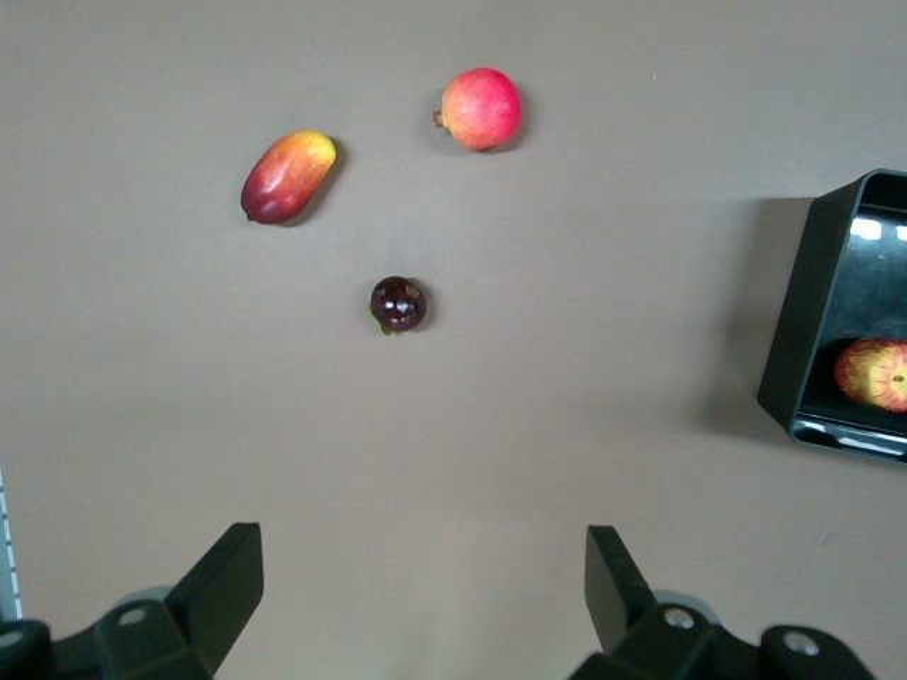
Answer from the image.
Question: Ranking the objects by how close they appear to the image's bottom edge, closest first, does the apple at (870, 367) rank above the pinkish-red round fruit at (479, 112)?
Answer: Yes

Question: Would light from a torch held at the apple have to travel right or left across the picture to reach the pinkish-red round fruit at (479, 112)?
Answer: Left

Question: If y coordinates were measured upward from the bottom edge of the photo, which of the pinkish-red round fruit at (479, 112) or the apple would have the larger y?
Answer: The pinkish-red round fruit

Question: Which side of the pinkish-red round fruit at (479, 112), right or left from the camera's view, can a gripper come in from sideways with no risk of bumping the apple?
Answer: Left

